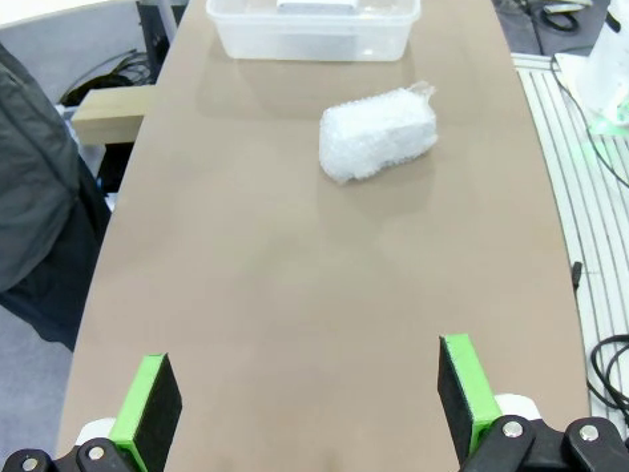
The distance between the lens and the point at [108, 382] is 19.6 in.
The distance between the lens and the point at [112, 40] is 89.0 in.
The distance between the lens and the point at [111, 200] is 62.0 in.
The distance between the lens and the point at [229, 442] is 18.4 in.
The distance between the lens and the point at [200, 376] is 19.8 in.
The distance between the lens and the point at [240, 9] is 31.5 in.
